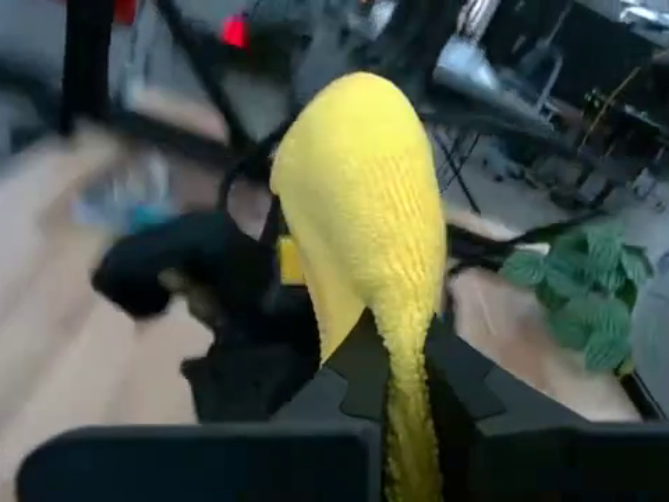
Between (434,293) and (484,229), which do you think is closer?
(434,293)

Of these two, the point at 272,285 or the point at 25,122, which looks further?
the point at 25,122

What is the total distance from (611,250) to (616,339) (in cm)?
11.1

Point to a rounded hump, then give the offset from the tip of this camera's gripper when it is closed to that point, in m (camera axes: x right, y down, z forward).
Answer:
(358, 181), offset (-0.010, -0.035, -0.009)

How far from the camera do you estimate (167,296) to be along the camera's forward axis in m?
0.180

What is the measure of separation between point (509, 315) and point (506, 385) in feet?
1.762

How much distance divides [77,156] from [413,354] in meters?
0.479

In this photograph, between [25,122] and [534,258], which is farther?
[534,258]

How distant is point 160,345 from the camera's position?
33.1cm

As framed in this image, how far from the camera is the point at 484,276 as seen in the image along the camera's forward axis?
61.7 centimetres

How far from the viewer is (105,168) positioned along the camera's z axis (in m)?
0.463

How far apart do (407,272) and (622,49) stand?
408.1 cm

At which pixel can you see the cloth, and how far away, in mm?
[399, 370], 80 mm

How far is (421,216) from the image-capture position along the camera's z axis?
10.1 cm

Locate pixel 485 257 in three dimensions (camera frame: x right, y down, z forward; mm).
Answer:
(216, 9, 638)

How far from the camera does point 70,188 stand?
1.380ft

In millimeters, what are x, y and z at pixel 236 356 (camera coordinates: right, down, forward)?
(-41, 45, 193)

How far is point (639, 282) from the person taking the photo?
0.546 metres

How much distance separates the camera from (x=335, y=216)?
0.103 m
